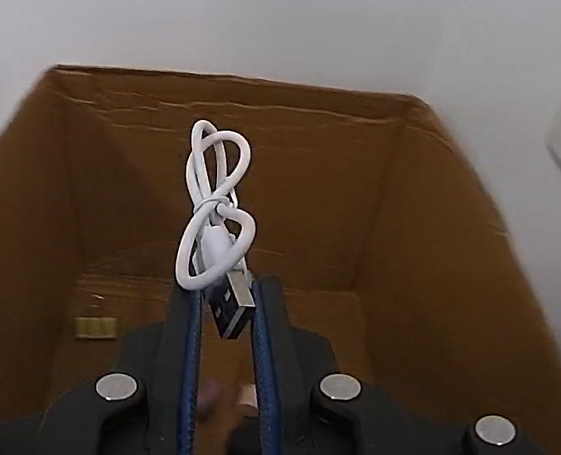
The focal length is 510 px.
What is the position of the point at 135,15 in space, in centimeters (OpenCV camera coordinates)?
(-10.3, -15.2, 33.5)

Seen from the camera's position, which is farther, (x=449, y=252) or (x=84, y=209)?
(x=84, y=209)

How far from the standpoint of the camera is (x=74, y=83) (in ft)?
1.099

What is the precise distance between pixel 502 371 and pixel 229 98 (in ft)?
0.840

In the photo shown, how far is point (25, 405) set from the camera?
312mm

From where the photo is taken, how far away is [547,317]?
0.215 metres

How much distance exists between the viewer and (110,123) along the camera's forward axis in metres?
0.362

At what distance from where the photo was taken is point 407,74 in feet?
1.220

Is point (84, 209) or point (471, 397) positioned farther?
point (84, 209)

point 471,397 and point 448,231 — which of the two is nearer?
point 471,397

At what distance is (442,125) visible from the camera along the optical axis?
33.0 cm

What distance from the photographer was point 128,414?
0.074 m

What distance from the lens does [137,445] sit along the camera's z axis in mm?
70

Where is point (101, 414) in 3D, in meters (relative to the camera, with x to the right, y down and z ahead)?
(-0.026, 0.029, 0.070)

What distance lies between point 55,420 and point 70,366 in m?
0.355

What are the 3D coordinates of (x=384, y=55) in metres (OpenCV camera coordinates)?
(0.080, -0.126, 0.361)

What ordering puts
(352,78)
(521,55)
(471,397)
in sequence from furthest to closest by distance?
(352,78)
(471,397)
(521,55)

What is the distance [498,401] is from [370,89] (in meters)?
0.248

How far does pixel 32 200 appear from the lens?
1.031 feet

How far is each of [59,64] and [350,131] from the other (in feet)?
0.766

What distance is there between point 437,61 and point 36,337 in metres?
0.363

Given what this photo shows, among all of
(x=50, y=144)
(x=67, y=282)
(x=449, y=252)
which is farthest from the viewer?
(x=67, y=282)

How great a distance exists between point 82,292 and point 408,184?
0.298 metres
